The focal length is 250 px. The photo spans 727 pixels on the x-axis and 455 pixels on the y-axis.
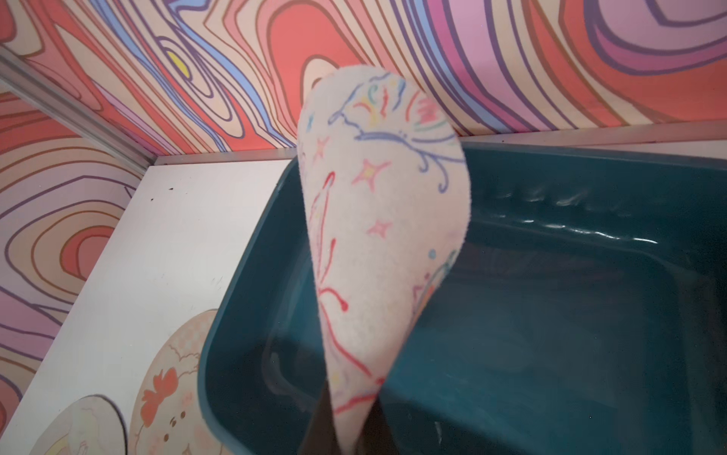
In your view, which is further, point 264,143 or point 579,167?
point 264,143

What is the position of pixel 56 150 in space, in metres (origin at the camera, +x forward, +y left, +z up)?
(0.421, 0.489, 0.118)

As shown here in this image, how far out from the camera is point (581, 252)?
202mm

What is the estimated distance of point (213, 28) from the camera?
27.0 cm

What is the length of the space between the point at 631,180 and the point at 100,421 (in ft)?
1.805

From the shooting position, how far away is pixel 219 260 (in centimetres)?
33.8

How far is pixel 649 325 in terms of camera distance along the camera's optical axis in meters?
0.174

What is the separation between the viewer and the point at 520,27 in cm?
21.0

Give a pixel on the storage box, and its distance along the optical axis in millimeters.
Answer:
[551,334], 189 millimeters

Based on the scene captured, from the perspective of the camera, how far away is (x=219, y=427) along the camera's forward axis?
0.179m

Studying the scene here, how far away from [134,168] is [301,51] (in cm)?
45.8

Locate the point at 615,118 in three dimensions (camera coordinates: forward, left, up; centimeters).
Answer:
(25.2, -26.1, 10.0)

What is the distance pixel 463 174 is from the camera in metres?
0.072

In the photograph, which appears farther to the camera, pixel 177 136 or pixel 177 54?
pixel 177 136

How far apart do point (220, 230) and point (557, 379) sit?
39.0cm

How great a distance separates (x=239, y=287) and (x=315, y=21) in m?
0.240

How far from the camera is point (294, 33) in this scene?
25.7 cm

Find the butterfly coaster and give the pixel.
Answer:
(374, 235)

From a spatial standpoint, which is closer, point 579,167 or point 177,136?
point 579,167
